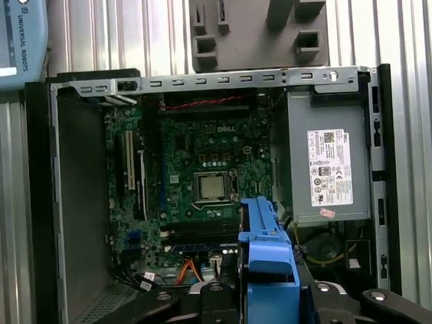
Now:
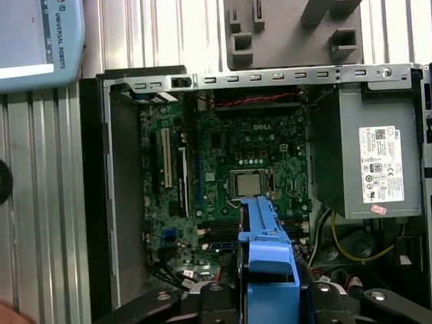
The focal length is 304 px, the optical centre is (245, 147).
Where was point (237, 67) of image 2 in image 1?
[202, 69]
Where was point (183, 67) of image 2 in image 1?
[134, 70]
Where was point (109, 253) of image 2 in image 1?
[56, 256]
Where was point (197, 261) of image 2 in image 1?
[161, 263]
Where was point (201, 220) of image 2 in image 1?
[166, 223]
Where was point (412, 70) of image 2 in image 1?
[359, 73]
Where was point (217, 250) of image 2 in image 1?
[180, 253]
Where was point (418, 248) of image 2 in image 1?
[367, 252]
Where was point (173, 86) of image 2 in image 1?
[119, 89]
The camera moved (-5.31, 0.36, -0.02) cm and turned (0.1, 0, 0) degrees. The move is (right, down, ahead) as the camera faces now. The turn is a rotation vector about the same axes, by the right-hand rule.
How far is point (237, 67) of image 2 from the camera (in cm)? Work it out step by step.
Match in image 1: (202, 69)
Lens distortion: small
Without the rotation = (202, 69) rotated by (-0.1, 0, 0) degrees = (202, 70)
Disparity in x = 202 - 237 = -35 px
Pixels from centre = 202 - 245 = -43 px
Depth = (focal length * move right - pixels from centre * move ahead) / disparity = (304 * (-5.31) - (-43) * (-0.02)) / (-35) = (-1614.24 - 0.86) / (-35) = -1615.1 / (-35) = 46.1 cm
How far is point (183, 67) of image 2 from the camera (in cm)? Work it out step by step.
Match in image 1: (134, 70)
Lens distortion: small
Without the rotation = (134, 70) rotated by (-0.1, 0, 0) degrees = (134, 71)
Disparity in x = 134 - 183 = -49 px
Pixels from centre = 134 - 245 = -111 px
Depth = (focal length * move right - pixels from centre * move ahead) / disparity = (304 * (-5.31) - (-111) * (-0.02)) / (-49) = (-1614.24 - 2.22) / (-49) = -1616.46 / (-49) = 33.0 cm
